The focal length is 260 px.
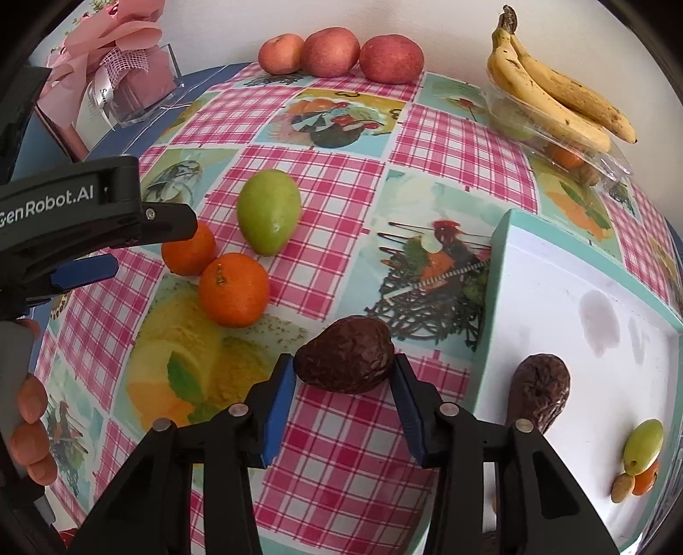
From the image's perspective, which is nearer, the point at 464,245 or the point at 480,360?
the point at 480,360

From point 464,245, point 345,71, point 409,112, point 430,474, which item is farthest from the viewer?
point 345,71

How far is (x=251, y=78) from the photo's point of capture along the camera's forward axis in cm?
26.8

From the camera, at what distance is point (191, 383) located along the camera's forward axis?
0.419 feet

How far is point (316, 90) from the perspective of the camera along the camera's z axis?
0.23 metres

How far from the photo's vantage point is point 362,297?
0.14m

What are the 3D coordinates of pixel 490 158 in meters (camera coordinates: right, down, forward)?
(0.128, -0.115, 0.175)

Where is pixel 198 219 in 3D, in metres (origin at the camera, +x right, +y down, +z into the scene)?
(-0.106, -0.055, 0.170)

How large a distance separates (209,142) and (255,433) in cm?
25.8

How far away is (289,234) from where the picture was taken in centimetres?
14.3

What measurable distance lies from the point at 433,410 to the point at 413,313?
0.07 m

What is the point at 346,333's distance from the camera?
107 millimetres

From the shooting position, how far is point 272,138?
19.5 centimetres

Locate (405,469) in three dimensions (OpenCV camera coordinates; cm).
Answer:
(3.3, 8.8, 10.7)

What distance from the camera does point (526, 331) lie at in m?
0.12

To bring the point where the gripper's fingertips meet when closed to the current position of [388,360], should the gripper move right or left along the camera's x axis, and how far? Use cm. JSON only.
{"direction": "right", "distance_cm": 1.9}

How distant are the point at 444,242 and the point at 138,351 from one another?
0.21 metres

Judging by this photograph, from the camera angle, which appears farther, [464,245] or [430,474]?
[464,245]

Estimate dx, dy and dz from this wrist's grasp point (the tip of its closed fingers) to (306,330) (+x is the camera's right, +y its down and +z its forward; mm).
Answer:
(-19, -17, 8)

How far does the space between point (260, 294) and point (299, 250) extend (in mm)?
43

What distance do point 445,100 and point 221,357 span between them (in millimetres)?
329

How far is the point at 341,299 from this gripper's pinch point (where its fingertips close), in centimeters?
3.5

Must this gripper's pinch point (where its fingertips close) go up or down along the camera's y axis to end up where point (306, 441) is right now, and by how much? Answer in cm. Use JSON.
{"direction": "down", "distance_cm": 3.7}

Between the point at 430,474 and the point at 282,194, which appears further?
the point at 282,194

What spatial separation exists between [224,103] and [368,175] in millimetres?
231

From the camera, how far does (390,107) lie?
0.21m

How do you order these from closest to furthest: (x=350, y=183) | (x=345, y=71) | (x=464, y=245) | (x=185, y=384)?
1. (x=185, y=384)
2. (x=464, y=245)
3. (x=350, y=183)
4. (x=345, y=71)
